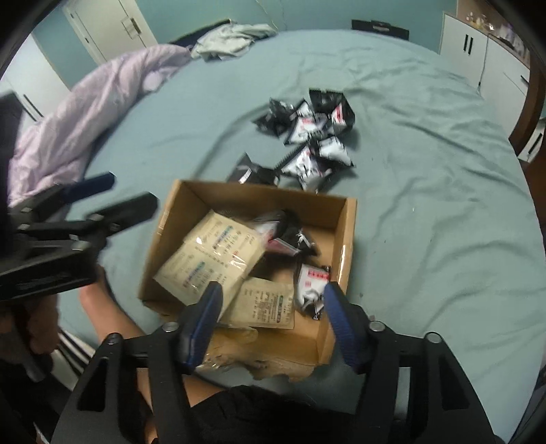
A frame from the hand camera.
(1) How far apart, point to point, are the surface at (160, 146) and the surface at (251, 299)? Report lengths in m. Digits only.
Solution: 0.359
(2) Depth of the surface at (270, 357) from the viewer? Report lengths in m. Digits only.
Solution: 0.131
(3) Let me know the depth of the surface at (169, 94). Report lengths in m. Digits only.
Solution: 0.475
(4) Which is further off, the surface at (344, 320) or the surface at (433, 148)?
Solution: surface at (433, 148)
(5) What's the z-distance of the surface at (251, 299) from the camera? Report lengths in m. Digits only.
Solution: 0.188
